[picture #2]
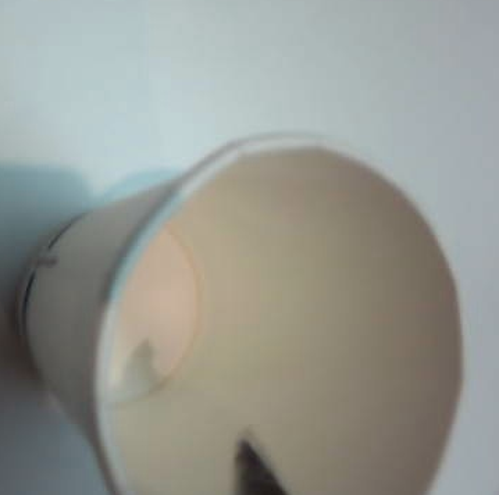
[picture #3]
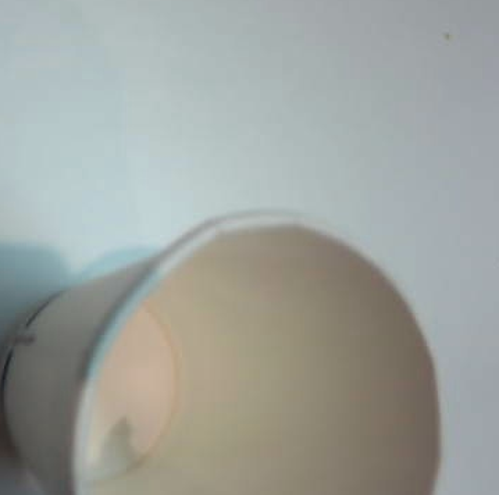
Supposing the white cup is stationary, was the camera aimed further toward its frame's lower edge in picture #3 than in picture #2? No
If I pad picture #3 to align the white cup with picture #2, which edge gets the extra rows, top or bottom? Bottom
